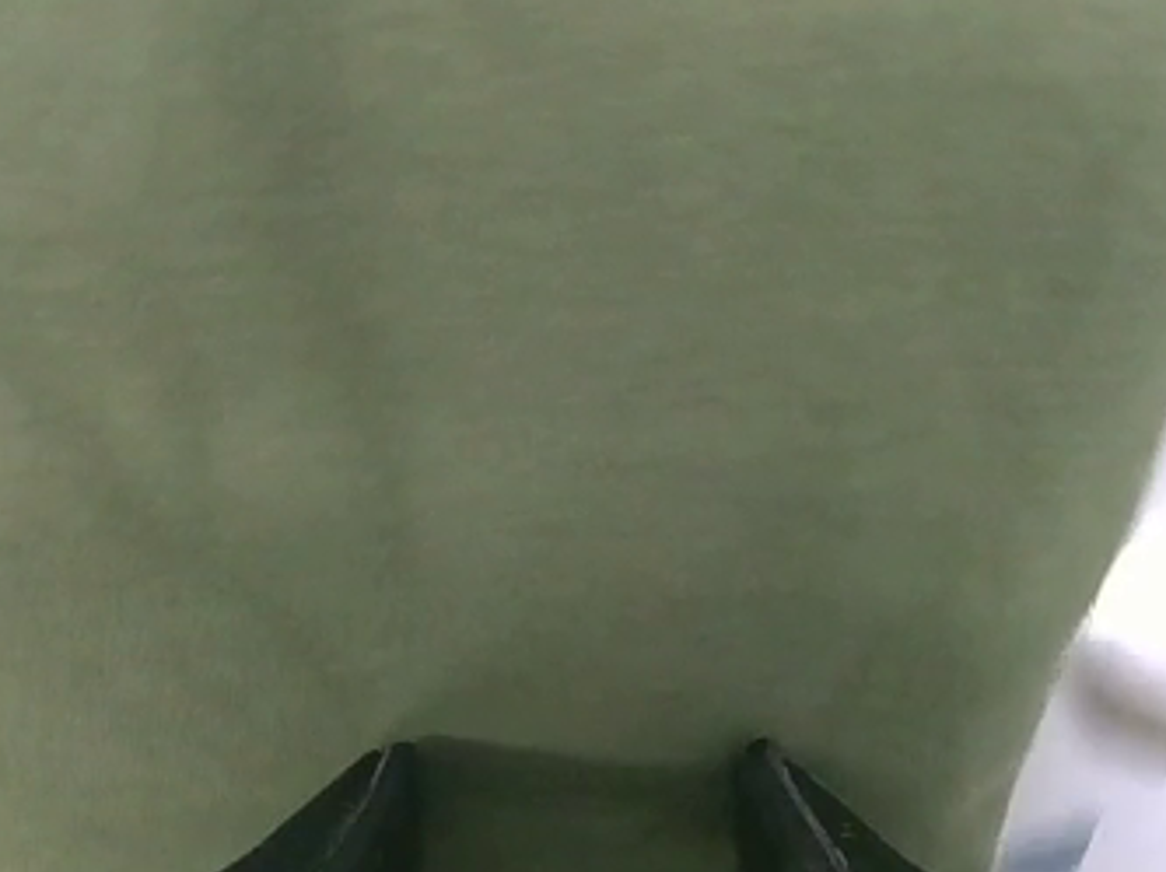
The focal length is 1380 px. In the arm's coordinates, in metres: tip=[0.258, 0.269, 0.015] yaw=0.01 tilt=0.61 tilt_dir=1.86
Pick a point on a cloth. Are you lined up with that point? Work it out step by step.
Cloth: at (159, 285)
Spot straight below the gripper: (575, 786)
Offset right in the image: about -0.042 m
Offset up in the image: about 0.053 m
Image right, in the arm's axes = (cos(yaw), sin(yaw)) = (cos(0.01), sin(0.01)) = (1.000, 0.010)
Image up, in the arm's axes = (-sin(yaw), cos(yaw)) = (-0.010, 1.000)
Move = offset right * image right + offset up * image up = -0.042 * (1.000, 0.010) + 0.053 * (-0.010, 1.000) = (-0.043, 0.053) m
Goal = tip + move = (0.258, 0.269) + (-0.043, 0.053) = (0.215, 0.322) m
Distance to move = sqrt((-0.043)^2 + 0.053^2) = 0.068 m
Lined up (within 0.02 m)? 0.068 >= 0.02, so no
